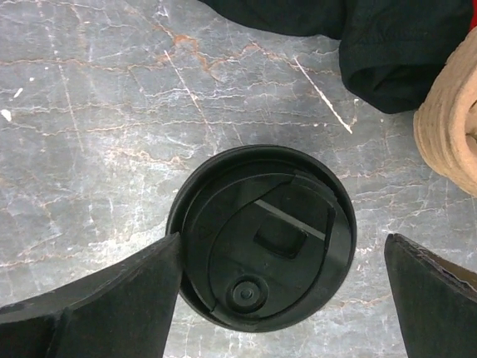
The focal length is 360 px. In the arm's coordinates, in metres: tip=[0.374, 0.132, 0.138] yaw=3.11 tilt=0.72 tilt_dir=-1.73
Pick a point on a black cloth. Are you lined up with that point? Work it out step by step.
Black cloth: at (400, 35)
Spot straight below the gripper: (280, 233)
Error right in the picture: about 0.080 m
Error up in the picture: about 0.104 m
Picture right, in the arm's axes = (cos(yaw), sin(yaw)) = (cos(3.11), sin(3.11)) = (-1.000, 0.032)
Picture up, in the arm's axes = (-sin(yaw), cos(yaw)) = (-0.032, -1.000)
Move = error right * picture right + error up * picture up = 0.080 * (-1.000, 0.032) + 0.104 * (-0.032, -1.000) = (-0.083, -0.101) m
Target = tip + move = (0.374, 0.132) + (-0.083, -0.101) = (0.291, 0.031) m
Distance to move = sqrt((-0.083)^2 + (-0.101)^2) = 0.131 m
Lined up (within 0.02 m)? 0.131 >= 0.02, so no
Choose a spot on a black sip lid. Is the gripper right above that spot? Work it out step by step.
Black sip lid: at (263, 214)
Spot straight below the gripper: (280, 233)
Error right in the picture: about -0.007 m
Error up in the picture: about 0.009 m
Picture right, in the arm's axes = (cos(yaw), sin(yaw)) = (cos(3.11), sin(3.11)) = (-1.000, 0.032)
Picture up, in the arm's axes = (-sin(yaw), cos(yaw)) = (-0.032, -1.000)
Move = error right * picture right + error up * picture up = -0.007 * (-1.000, 0.032) + 0.009 * (-0.032, -1.000) = (0.007, -0.009) m
Target = tip + move = (0.374, 0.132) + (0.007, -0.009) = (0.381, 0.123) m
Distance to move = sqrt(0.007^2 + (-0.009)^2) = 0.011 m
Lined up (within 0.02 m)? 0.011 < 0.02, so yes
